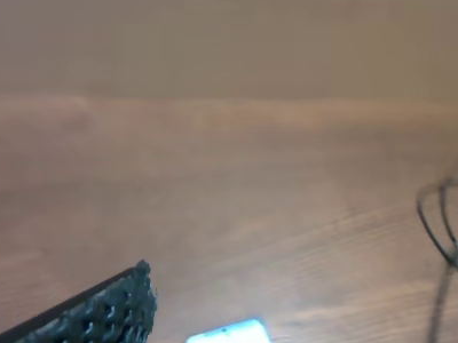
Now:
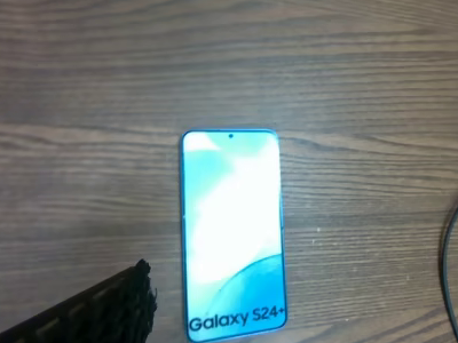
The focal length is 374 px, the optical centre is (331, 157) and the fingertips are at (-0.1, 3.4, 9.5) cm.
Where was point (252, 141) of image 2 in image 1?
[244, 331]
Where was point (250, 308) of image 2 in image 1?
out of view
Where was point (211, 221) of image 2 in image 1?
out of view
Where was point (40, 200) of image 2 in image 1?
out of view
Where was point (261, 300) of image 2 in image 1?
out of view
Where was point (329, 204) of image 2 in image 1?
out of view
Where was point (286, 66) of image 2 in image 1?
[259, 268]
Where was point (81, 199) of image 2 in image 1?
out of view
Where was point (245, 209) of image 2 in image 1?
out of view
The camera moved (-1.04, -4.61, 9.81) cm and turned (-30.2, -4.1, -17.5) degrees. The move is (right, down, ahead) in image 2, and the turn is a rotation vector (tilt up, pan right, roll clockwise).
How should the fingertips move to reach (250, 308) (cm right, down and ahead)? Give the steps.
Same point in image 1: out of view, so can't triangulate
Depth: about 28.3 cm
Right of the camera = (x - centre x) * depth / focal length = (250 - 331) * 28.3 / 374 = -6.1 cm
Down from the camera = (y - centre y) * depth / focal length = (308 - 157) * 28.3 / 374 = 11.4 cm
Offset = (right, down, depth) - fingertips = (-6.1, 11.4, 28.3) - (-0.1, 3.4, 9.5) = (-6.0, 8.0, 18.8) cm
Between the fingers? no
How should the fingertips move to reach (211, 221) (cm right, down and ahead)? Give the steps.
Same point in image 1: out of view, so can't triangulate
Depth: about 28.3 cm
Right of the camera = (x - centre x) * depth / focal length = (211 - 331) * 28.3 / 374 = -9.1 cm
Down from the camera = (y - centre y) * depth / focal length = (221 - 157) * 28.3 / 374 = 4.8 cm
Offset = (right, down, depth) - fingertips = (-9.1, 4.8, 28.3) - (-0.1, 3.4, 9.5) = (-9.0, 1.4, 18.8) cm
Between the fingers? no
